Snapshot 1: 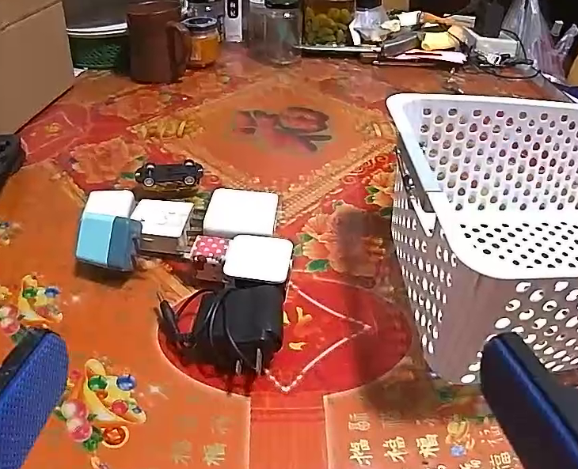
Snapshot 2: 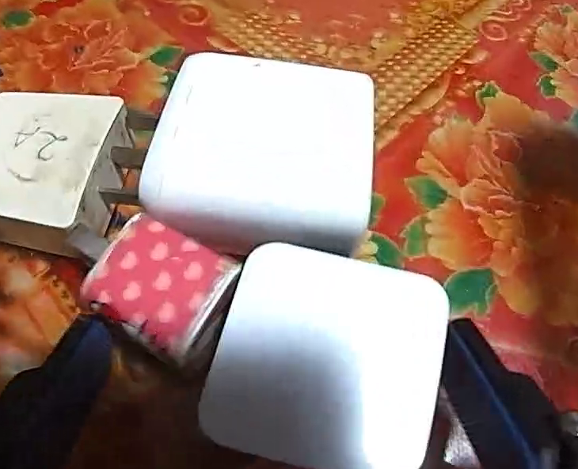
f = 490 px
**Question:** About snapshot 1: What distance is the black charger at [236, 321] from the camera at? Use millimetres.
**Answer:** 312

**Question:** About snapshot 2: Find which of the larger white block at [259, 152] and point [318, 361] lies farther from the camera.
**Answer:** larger white block at [259, 152]

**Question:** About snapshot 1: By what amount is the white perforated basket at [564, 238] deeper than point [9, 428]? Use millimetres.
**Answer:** 340

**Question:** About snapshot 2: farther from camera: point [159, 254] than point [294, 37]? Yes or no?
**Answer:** No

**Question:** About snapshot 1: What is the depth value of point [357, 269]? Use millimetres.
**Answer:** 409

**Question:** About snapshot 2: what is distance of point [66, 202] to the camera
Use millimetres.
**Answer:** 119

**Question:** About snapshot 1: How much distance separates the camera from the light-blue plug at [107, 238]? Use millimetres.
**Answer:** 366

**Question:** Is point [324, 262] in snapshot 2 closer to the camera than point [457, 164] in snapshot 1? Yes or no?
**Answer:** Yes

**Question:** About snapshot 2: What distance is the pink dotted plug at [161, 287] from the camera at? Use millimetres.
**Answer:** 106

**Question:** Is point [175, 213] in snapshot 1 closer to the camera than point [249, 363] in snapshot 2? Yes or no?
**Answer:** No

